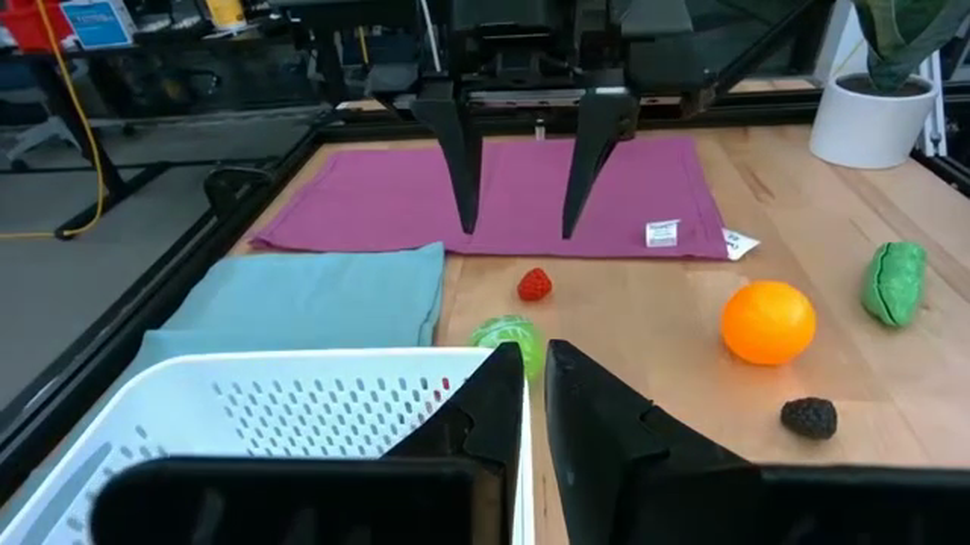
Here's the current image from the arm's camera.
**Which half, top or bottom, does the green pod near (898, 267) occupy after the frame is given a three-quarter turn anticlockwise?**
bottom

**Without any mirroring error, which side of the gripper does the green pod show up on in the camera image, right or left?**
right

